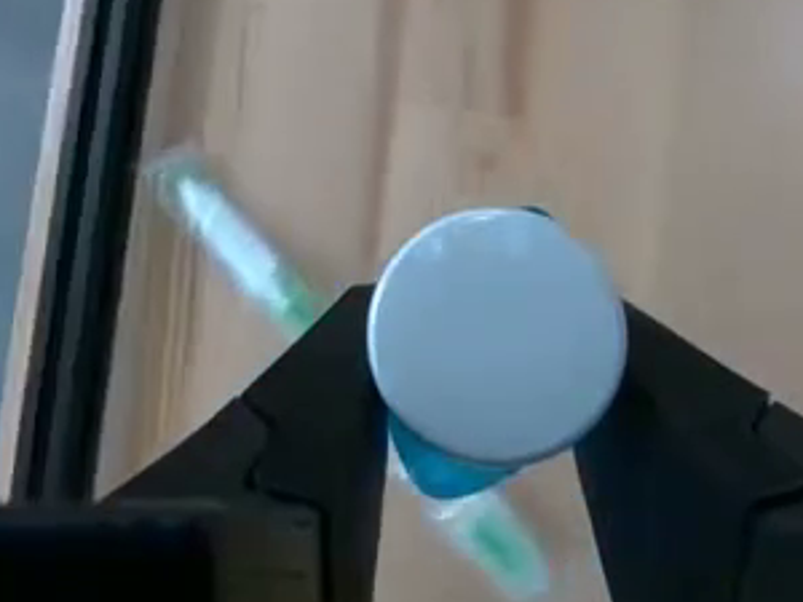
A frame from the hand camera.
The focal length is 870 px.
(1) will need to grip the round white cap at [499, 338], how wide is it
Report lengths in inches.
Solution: 0.9 in.
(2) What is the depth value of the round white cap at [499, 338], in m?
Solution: 0.076 m.
